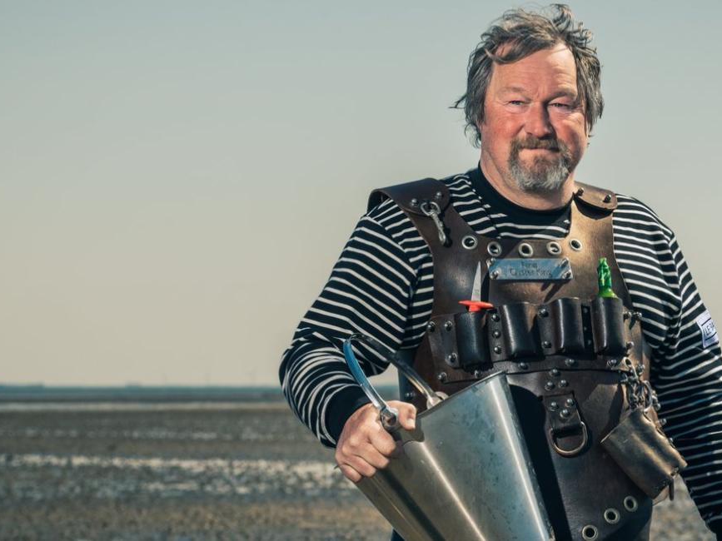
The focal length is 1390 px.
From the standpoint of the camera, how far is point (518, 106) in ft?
11.9

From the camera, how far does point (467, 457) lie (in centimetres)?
301

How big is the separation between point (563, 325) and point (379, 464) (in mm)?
723

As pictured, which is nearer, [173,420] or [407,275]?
[407,275]

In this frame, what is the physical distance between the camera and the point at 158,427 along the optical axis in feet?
176

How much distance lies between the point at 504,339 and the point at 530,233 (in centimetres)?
39

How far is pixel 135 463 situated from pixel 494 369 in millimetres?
28268

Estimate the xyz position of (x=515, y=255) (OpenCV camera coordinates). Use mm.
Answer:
(398, -40, 3576)

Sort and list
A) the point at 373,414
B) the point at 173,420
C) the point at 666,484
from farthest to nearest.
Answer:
the point at 173,420 > the point at 666,484 > the point at 373,414

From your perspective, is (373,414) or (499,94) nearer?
(373,414)

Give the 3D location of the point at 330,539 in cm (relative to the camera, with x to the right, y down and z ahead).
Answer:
(-37, 320, 1655)

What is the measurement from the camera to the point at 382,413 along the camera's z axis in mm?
2881

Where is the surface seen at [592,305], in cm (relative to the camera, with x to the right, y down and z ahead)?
(58, 9, 347)

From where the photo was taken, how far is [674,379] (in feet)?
12.5

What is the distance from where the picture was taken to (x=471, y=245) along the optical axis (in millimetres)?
3548

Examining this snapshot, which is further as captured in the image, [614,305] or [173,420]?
[173,420]

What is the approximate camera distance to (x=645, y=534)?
3.58 metres

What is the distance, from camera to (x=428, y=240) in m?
3.54

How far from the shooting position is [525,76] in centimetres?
360

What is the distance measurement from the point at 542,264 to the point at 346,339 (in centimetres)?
59

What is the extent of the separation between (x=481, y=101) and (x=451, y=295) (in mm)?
570

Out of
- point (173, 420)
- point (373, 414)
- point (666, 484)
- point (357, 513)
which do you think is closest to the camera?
point (373, 414)

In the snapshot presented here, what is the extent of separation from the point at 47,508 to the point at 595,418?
18.0m
